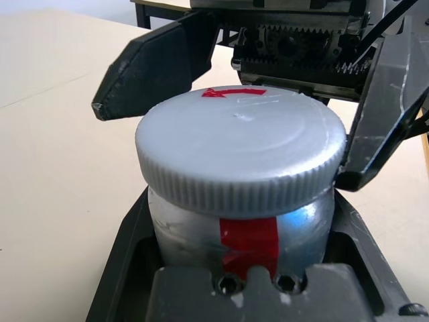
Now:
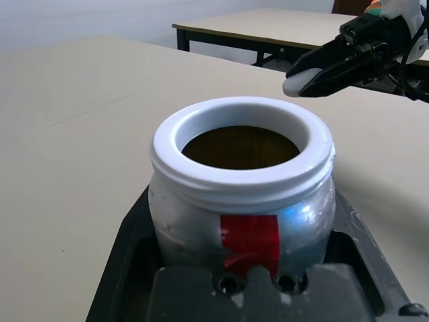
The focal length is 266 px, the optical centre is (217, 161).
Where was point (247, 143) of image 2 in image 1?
moved
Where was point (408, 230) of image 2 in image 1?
hidden
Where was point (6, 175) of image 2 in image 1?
out of view
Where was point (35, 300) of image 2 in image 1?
out of view
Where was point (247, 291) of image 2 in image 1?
on the gripper
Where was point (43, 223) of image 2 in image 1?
out of view
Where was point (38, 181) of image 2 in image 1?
out of view
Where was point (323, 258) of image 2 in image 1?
on the gripper
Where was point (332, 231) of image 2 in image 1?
on the gripper
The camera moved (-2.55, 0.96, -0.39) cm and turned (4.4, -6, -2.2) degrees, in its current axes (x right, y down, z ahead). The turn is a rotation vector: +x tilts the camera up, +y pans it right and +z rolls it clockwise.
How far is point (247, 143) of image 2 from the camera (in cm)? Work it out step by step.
Same point in image 1: it moved, so can't triangulate
Depth by eye ≈ 10.4 cm
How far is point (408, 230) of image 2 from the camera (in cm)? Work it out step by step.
Same point in image 1: hidden, so can't triangulate
Depth by eye ≈ 28.9 cm
